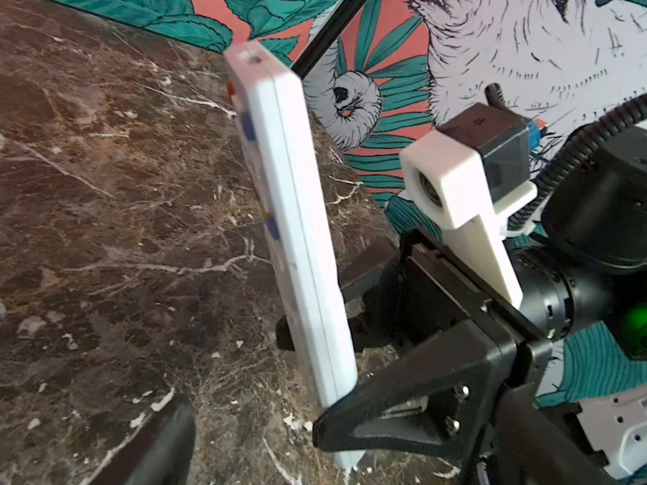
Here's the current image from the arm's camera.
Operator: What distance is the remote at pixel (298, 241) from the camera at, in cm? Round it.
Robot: 12
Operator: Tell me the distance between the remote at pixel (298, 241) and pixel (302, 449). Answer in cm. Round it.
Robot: 31
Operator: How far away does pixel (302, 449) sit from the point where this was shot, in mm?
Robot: 374
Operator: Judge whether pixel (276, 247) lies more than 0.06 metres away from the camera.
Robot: yes
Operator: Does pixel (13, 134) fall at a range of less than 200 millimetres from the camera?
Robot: no
